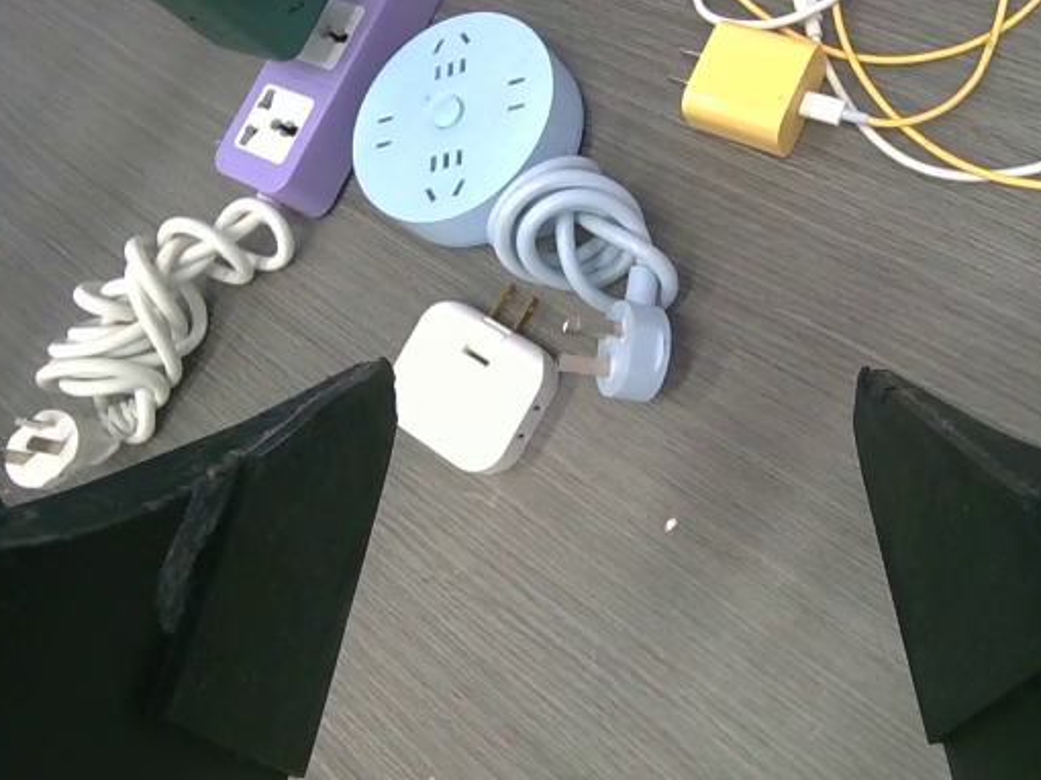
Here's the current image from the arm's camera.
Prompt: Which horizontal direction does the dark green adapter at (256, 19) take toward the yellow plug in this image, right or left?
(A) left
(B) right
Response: B

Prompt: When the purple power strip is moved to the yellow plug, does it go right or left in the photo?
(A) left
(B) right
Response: B

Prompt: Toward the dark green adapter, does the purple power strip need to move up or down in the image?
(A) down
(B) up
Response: B

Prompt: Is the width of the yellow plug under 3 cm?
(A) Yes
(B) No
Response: B

